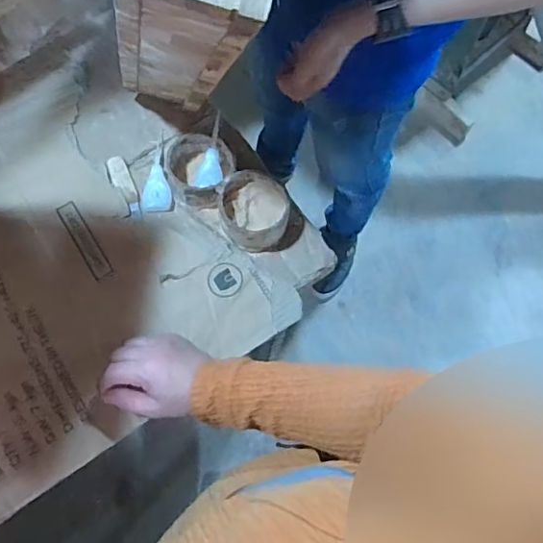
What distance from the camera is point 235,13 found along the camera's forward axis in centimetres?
32.6

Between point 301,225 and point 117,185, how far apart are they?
0.766 ft

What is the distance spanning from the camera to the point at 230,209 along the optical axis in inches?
24.93

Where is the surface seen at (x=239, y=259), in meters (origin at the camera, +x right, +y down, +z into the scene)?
(-0.038, -0.018, 0.633)

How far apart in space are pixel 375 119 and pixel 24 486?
687 mm

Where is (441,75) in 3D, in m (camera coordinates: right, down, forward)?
(0.519, -0.605, 1.595)

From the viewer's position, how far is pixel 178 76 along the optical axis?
21.43 inches

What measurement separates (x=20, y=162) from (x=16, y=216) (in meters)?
0.075

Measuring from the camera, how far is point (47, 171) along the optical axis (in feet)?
2.149

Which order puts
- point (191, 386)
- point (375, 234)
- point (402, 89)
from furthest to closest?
1. point (375, 234)
2. point (402, 89)
3. point (191, 386)

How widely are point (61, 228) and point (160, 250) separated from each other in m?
0.123

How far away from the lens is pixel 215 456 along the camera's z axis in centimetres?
125.8

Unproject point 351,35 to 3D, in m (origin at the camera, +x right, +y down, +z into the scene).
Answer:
(0.089, -0.266, 0.575)

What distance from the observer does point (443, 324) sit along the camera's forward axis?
1511mm

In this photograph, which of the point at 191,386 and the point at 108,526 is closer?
the point at 191,386

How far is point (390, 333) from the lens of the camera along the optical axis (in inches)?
58.84

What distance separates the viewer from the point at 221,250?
2.066ft

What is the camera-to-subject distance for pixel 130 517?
125.6 centimetres

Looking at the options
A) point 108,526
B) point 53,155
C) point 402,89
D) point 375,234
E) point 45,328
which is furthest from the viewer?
point 375,234

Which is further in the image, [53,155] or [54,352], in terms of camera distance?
[53,155]

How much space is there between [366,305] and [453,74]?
2.436 ft

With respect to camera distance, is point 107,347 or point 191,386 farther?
point 107,347

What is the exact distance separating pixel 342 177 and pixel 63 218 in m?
0.606
